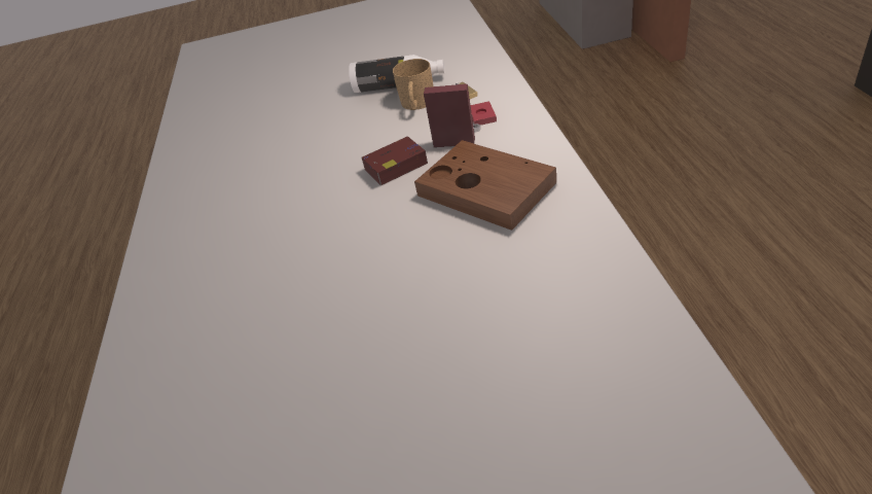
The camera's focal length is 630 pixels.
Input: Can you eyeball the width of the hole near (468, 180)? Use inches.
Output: 1.7 inches
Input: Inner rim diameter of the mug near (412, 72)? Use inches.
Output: 3.0 inches
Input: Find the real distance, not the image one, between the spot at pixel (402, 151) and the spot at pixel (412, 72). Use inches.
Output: 10.9 inches
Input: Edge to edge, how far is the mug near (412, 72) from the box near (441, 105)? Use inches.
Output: 3.9 inches
